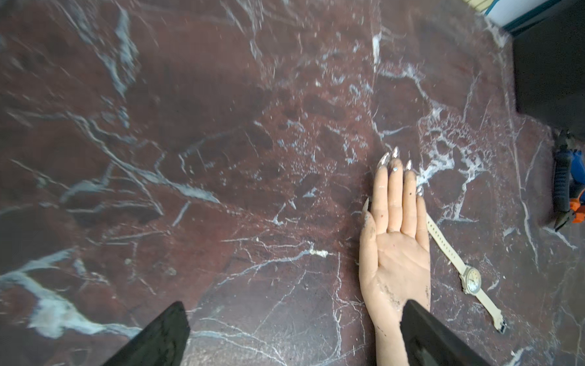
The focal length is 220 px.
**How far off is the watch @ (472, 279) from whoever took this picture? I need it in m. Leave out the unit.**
0.291

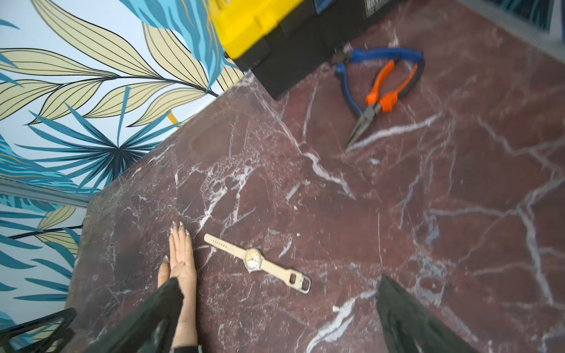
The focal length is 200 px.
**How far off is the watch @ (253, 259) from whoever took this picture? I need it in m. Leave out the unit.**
0.329

